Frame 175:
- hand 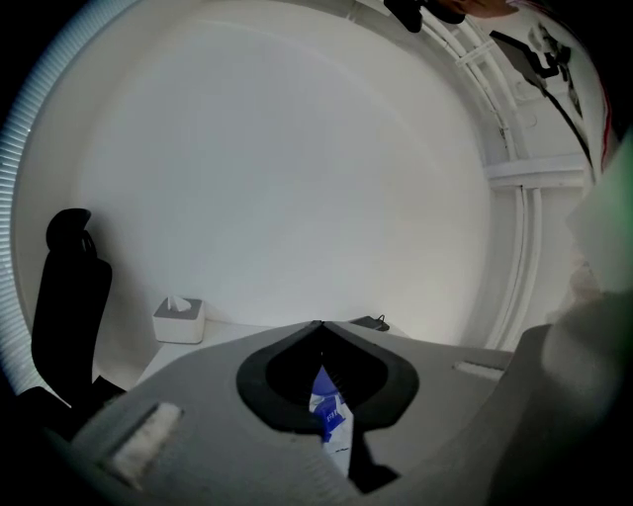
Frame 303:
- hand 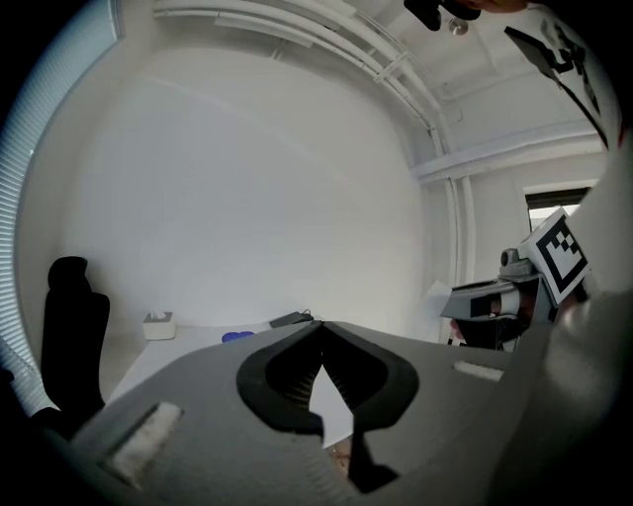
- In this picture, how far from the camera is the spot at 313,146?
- 30.4 inches
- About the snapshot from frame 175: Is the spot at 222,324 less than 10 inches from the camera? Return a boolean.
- False
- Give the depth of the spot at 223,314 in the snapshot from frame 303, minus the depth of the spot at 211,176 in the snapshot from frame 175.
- 9.0 inches
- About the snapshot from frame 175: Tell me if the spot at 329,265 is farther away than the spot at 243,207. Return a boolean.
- True
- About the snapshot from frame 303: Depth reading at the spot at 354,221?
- 35.7 inches
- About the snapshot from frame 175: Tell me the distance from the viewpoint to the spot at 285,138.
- 15.1 inches
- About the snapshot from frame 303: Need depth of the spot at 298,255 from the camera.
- 29.0 inches
